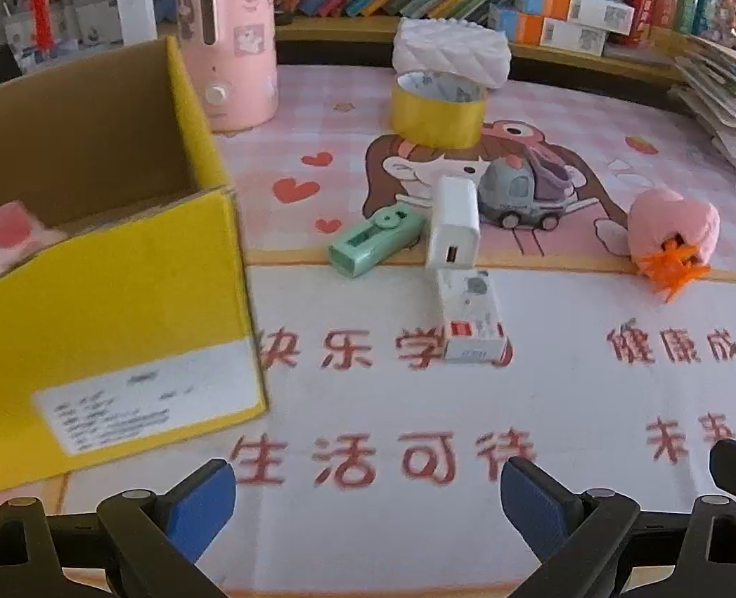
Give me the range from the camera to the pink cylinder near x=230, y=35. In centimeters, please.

37.4

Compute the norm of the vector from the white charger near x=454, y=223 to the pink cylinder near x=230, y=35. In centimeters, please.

25.4

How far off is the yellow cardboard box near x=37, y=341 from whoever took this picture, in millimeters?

149

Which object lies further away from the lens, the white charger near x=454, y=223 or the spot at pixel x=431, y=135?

spot at pixel x=431, y=135

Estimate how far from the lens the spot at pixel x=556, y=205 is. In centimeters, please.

33.4

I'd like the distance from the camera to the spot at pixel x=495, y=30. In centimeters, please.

57.4

